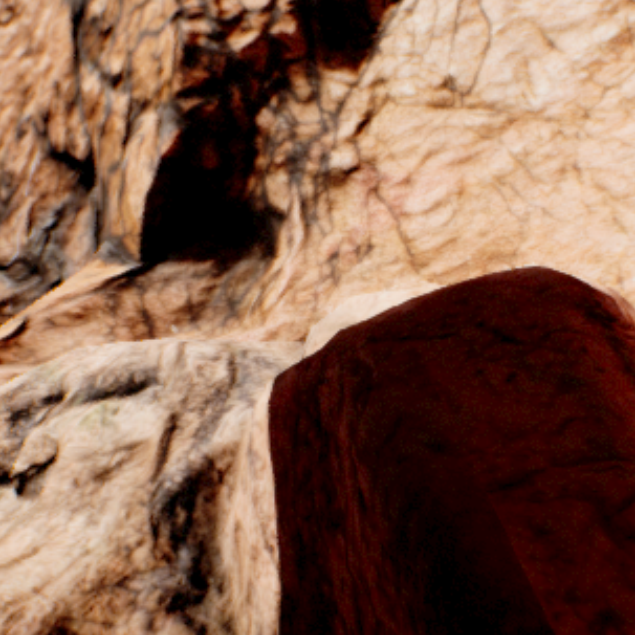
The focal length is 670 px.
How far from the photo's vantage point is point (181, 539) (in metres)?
5.31

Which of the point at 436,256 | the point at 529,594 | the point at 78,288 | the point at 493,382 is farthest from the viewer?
the point at 78,288

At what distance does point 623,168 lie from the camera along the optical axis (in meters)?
11.5

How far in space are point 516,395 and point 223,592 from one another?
134 inches

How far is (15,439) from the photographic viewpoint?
8848 mm

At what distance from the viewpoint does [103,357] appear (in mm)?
8758

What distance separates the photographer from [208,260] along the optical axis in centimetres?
1618

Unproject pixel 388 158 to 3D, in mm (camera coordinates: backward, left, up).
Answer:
(-14601, -1622, 3336)

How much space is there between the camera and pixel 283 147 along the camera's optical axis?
15713 mm

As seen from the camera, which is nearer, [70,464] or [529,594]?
[529,594]

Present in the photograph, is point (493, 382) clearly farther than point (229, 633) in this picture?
No

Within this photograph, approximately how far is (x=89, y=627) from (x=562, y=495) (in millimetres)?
4009

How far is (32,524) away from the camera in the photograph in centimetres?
577

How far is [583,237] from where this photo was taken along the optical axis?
1089 cm

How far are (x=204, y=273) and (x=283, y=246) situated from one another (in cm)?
188

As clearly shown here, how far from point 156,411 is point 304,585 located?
118 inches

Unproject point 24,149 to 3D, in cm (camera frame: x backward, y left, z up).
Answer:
(-2179, 805, 464)

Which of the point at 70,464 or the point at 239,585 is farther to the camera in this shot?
the point at 70,464

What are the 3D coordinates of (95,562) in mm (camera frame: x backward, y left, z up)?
(-5288, 1603, -1855)

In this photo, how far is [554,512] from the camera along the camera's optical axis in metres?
2.14

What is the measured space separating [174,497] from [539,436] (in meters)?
3.70

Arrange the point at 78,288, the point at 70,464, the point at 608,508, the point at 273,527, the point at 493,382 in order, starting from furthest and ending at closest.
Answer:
the point at 78,288 → the point at 70,464 → the point at 273,527 → the point at 493,382 → the point at 608,508

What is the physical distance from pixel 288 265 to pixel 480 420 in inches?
475
